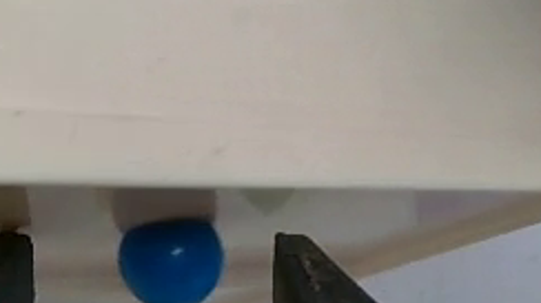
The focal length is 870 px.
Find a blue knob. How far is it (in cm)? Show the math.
Location: (169, 262)
Endpoints: (120, 265), (222, 265)
Apparent span = 222 - 120 = 102 px
Real span ~ 1.8 cm
Distance = focal length * real span / apparent span = 870 * 1.8 / 102 = 15.4 cm
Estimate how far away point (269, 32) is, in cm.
13.5
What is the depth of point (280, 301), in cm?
12.9
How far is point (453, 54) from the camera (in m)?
0.15
